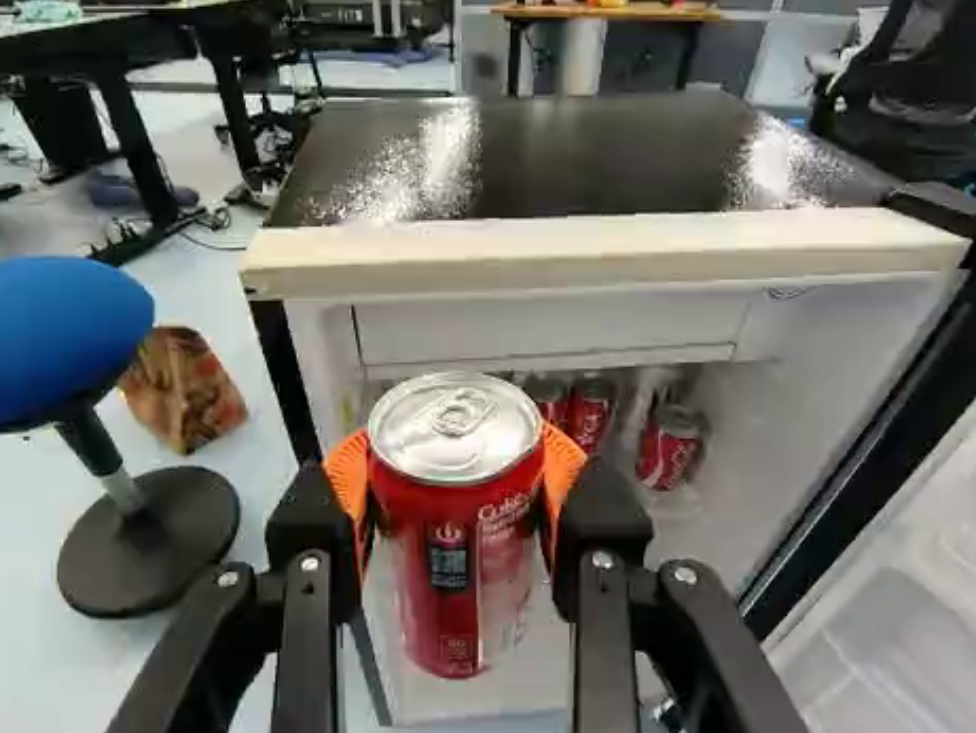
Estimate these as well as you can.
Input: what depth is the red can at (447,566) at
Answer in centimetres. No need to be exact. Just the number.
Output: 16
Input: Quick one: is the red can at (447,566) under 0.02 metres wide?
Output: No
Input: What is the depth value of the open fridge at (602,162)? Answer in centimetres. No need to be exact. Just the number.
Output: 40
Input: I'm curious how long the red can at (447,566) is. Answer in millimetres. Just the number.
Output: 115
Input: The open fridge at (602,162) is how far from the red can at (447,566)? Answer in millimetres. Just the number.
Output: 344
